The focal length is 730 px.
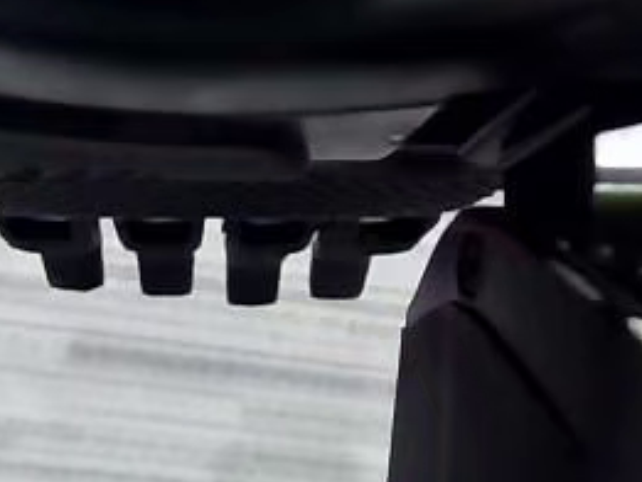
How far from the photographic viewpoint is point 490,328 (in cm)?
6.6

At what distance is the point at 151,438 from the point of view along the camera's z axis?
0.538 m

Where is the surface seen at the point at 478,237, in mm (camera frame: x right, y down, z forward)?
(14, 0, 71)

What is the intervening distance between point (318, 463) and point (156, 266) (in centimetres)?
48.1

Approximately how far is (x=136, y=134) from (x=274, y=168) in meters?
0.013

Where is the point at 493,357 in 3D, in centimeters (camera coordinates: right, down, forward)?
(1.5, 1.0, 6.6)

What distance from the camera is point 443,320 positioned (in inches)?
2.97

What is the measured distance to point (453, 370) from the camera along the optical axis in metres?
0.072

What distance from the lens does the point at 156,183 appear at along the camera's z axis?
7.9cm

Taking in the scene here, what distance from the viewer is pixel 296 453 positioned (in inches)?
22.31

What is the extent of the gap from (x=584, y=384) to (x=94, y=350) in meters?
0.542

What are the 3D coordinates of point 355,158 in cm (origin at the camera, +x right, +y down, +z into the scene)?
(0.3, -0.7, 7.2)

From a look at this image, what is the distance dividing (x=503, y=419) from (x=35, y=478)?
0.517 m

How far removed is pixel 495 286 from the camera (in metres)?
0.066

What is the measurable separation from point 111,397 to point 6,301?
0.375 feet

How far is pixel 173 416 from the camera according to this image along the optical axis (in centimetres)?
55.0

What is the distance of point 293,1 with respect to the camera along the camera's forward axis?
5.2cm
